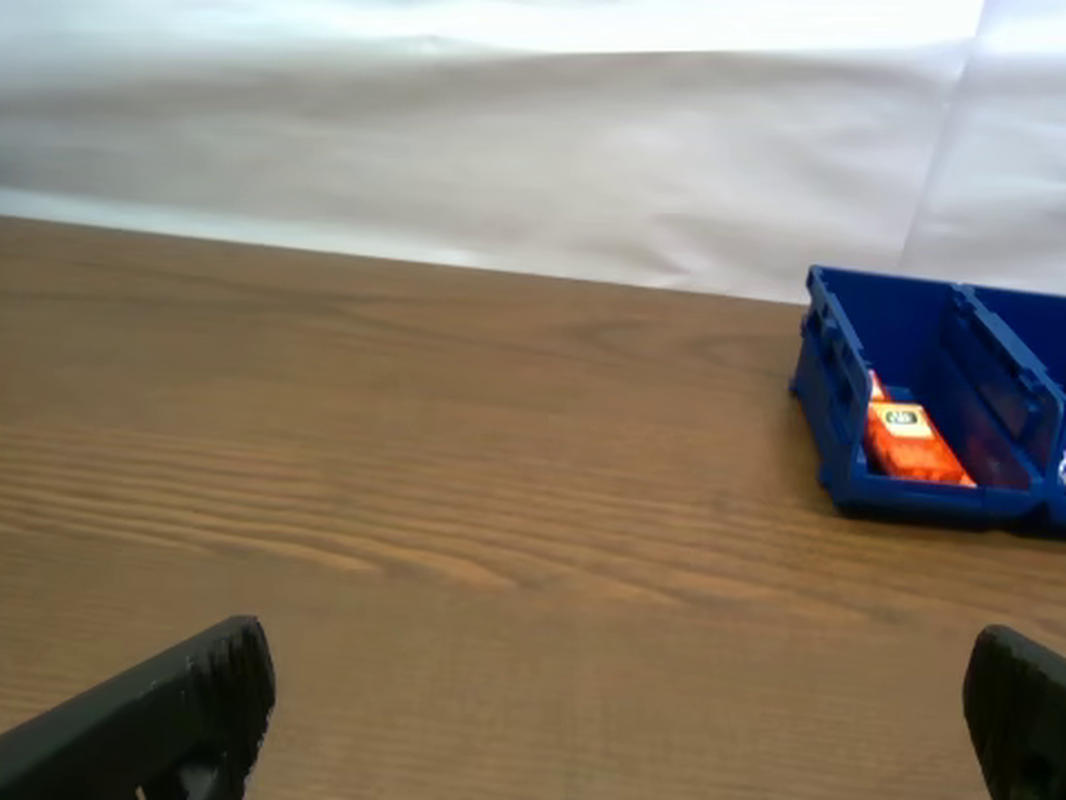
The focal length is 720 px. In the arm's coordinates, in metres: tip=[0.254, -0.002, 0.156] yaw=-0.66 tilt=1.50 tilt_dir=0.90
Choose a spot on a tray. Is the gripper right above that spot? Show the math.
Tray: at (911, 501)
Spot straight below the gripper: below the picture
Error right in the picture: about 0.157 m
Error up in the picture: about 0.232 m
Picture right, in the arm's axes = (cos(yaw), sin(yaw)) = (cos(-0.66), sin(-0.66)) = (0.790, -0.613)
Picture up, in the arm's axes = (-sin(yaw), cos(yaw)) = (0.613, 0.790)
Move = error right * picture right + error up * picture up = 0.157 * (0.790, -0.613) + 0.232 * (0.613, 0.790) = (0.266, 0.087) m
New position = tip + move = (0.254, -0.002) + (0.266, 0.087) = (0.520, 0.085) m
Distance to move = sqrt(0.266^2 + 0.087^2) = 0.280 m
Lined up (within 0.02 m)? 0.280 >= 0.02, so no
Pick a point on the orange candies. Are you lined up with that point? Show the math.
Orange candies: at (913, 441)
Spot straight below the gripper: below the picture
Error right in the picture: about 0.163 m
Error up in the picture: about 0.267 m
Picture right, in the arm's axes = (cos(yaw), sin(yaw)) = (cos(-0.66), sin(-0.66)) = (0.790, -0.613)
Picture up, in the arm's axes = (-sin(yaw), cos(yaw)) = (0.613, 0.790)
Move = error right * picture right + error up * picture up = 0.163 * (0.790, -0.613) + 0.267 * (0.613, 0.790) = (0.292, 0.111) m
New position = tip + move = (0.254, -0.002) + (0.292, 0.111) = (0.546, 0.109) m
Distance to move = sqrt(0.292^2 + 0.111^2) = 0.312 m
Lined up (within 0.02 m)? 0.312 >= 0.02, so no
